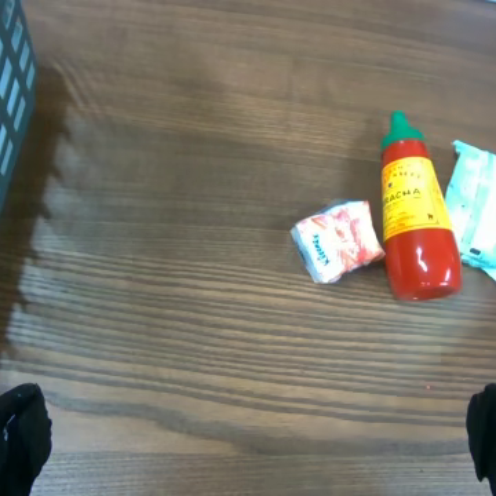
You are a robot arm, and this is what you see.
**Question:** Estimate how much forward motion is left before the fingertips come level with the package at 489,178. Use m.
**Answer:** 0.332 meters more.

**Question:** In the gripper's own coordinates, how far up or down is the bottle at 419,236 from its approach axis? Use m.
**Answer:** The up/down move of the end effector in its own frame that lines it up with the bottle at 419,236 is 0.079 meters down.

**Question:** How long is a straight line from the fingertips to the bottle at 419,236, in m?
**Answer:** About 0.301 meters.

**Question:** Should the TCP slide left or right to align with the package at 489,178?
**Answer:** I'd say right.

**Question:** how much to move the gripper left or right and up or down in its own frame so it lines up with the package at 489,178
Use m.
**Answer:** It's 0.210 meters to the right and 0.051 meters down.

